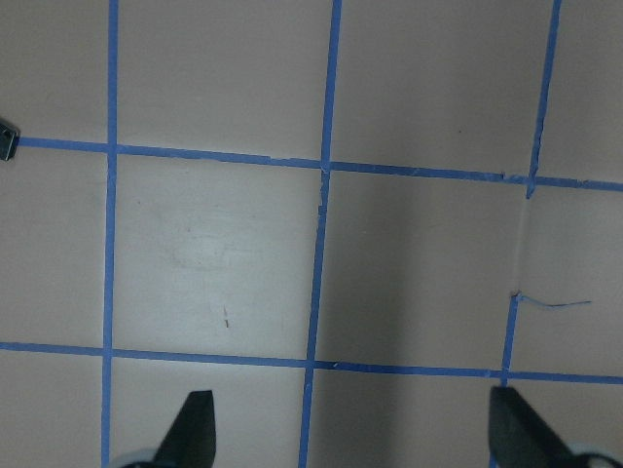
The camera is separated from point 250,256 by 53cm.
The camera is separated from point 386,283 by 54cm.
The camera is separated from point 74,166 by 50cm.
